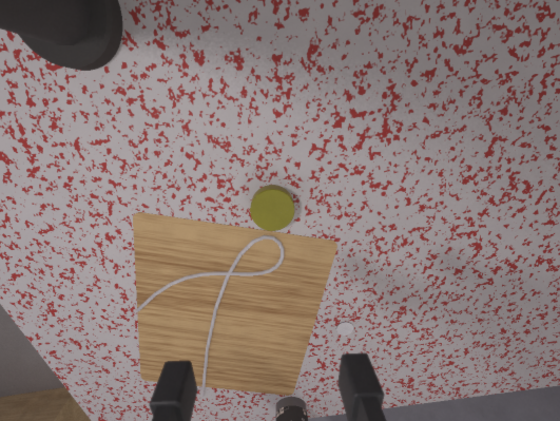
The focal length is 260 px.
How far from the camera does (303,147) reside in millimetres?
290

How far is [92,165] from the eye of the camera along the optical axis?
28.6 centimetres

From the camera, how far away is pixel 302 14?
0.250 m

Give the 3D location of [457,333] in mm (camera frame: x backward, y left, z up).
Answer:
(-394, -263, -187)

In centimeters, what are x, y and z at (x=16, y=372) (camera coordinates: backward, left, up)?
(-121.4, 133.0, -82.2)

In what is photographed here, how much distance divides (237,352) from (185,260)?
6.96 inches

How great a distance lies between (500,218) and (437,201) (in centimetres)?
8.6

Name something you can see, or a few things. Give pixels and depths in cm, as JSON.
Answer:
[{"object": "coin", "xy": [345, 328], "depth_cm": 38.0}, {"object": "cylinder", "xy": [272, 208], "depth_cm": 29.1}]

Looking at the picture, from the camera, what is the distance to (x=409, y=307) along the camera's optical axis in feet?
1.225

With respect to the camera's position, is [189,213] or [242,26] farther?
[189,213]

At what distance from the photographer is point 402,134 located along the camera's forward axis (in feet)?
0.955

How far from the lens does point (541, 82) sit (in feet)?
0.921

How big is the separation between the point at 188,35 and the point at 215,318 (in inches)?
13.28

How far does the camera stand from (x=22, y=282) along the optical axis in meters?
0.332

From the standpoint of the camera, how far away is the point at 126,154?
28.4 centimetres

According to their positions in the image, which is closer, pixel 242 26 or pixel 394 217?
pixel 242 26

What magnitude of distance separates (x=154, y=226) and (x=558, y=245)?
507 mm
